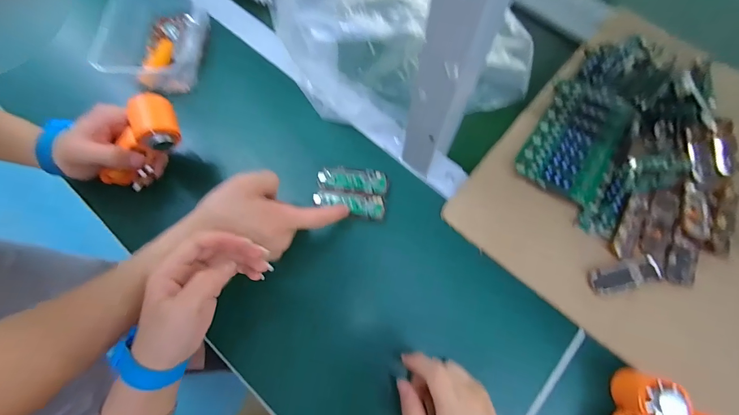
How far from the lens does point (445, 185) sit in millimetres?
418

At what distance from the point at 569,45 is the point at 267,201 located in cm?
47.1

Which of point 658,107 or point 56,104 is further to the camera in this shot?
point 56,104

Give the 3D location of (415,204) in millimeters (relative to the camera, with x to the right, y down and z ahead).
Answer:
(54, -4, 408)

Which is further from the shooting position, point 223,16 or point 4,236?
point 4,236

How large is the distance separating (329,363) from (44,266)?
485 mm

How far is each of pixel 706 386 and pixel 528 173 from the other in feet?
1.256

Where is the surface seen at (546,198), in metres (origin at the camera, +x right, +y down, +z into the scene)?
(0.214, -0.011, 0.414)

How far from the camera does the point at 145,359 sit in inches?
10.37

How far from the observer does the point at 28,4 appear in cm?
44.4

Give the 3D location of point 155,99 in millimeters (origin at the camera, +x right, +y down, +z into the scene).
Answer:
(-225, -113, 359)

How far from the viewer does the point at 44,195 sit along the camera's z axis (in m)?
0.664

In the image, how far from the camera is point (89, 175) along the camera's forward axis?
383mm

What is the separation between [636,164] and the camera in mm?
406

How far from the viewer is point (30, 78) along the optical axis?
0.487m

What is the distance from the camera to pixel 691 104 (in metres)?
0.428

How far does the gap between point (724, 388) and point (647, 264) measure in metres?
0.228

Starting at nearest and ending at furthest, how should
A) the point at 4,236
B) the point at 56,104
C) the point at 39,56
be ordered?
the point at 39,56 < the point at 56,104 < the point at 4,236

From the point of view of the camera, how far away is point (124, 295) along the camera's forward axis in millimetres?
301

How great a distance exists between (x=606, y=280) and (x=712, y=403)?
27.3 centimetres

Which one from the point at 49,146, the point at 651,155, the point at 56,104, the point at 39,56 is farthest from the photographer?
the point at 56,104

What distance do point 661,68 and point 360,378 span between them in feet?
1.755

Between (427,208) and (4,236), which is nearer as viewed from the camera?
(427,208)
